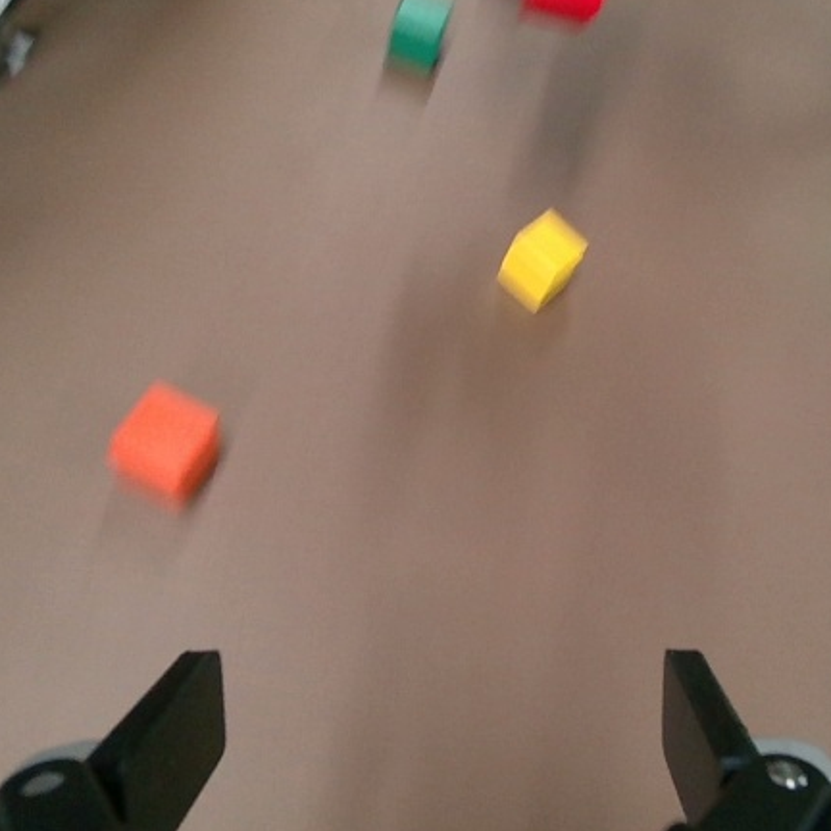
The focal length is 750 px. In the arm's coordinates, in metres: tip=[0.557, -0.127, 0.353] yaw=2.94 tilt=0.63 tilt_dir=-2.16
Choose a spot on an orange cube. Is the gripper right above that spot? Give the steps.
Orange cube: at (164, 445)
Where the gripper would land: (330, 740)
Offset right in the picture ≈ -0.127 m
Offset up in the picture ≈ 0.175 m
Picture right, in the arm's axes = (cos(yaw), sin(yaw)) = (cos(2.94), sin(2.94)) = (-0.980, 0.200)
Picture up, in the arm's axes = (-sin(yaw), cos(yaw)) = (-0.200, -0.980)
Move = offset right × picture right + offset up × picture up = -0.127 × (-0.980, 0.200) + 0.175 × (-0.200, -0.980) = (0.089, -0.197) m
New position = tip + move = (0.557, -0.127) + (0.089, -0.197) = (0.646, -0.324) m
Length of the move = √(0.089² + (-0.197)²) = 0.216 m
Lined up (within 0.02 m)? 0.216 ≥ 0.02, so no
